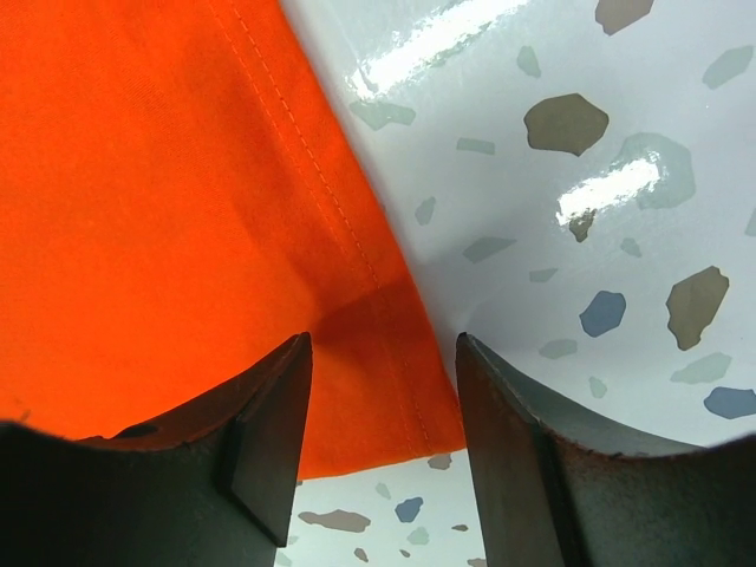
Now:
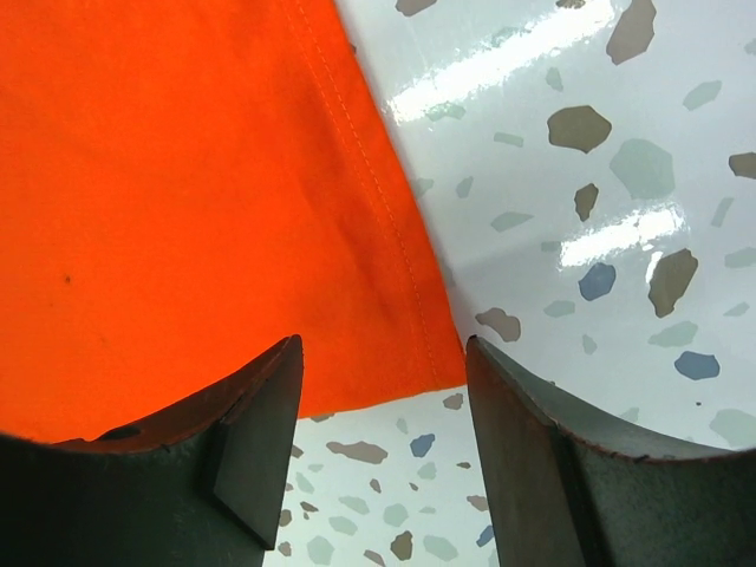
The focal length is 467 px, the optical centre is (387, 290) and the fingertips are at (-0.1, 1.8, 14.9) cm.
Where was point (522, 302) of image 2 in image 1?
[514, 344]
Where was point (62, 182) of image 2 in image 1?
out of view
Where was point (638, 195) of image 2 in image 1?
[648, 204]
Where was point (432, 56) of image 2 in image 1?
[364, 43]
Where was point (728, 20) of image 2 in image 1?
out of view
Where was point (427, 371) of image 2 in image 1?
[417, 434]
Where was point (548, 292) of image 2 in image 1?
[543, 330]
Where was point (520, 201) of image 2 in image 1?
[498, 223]
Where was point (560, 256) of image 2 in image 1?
[554, 287]
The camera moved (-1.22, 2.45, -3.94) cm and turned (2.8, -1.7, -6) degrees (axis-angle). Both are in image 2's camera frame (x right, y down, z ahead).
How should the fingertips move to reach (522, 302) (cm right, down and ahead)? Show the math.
Same point in image 1: (514, 344)
Lens distortion: small
Corrected for the turn = (514, 344) rotated by (-2.8, 1.7, 6) degrees = (522, 382)
Disparity in y = 382 − 302 = 80 px
Pixels from centre = 382 − 290 = 92 px
Depth = (focal length × move down − pixels from centre × move ahead) / disparity = (467 × 2.45 − 92 × (-3.94)) / 80 = (1144.15 − (-362.48)) / 80 = 1506.63 / 80 = 18.8 cm
Right of the camera = (x − centre x) × depth / focal length = (522 − 387) × 18.8 / 467 = 5.4 cm
Down from the camera = (y − centre y) × depth / focal length = (302 − 290) × 18.8 / 467 = 0.5 cm
From the fingertips = (right, down, depth) − fingertips = (5.4, 0.5, 18.8) − (-0.1, 1.8, 14.9) = (5.5, -1.3, 3.9) cm
Between the fingers? no
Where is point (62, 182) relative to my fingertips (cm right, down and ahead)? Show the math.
Same point in image 1: out of view, so can't triangulate
Estimated depth ≈ 22.4 cm
Right of the camera ≈ -15.9 cm
Down from the camera ≈ -5.3 cm
From the fingertips = (right, down, depth) − fingertips = (-15.9, -5.3, 22.4) − (-0.1, 1.8, 14.9) = (-15.8, -7.1, 7.5) cm
Between the fingers? no
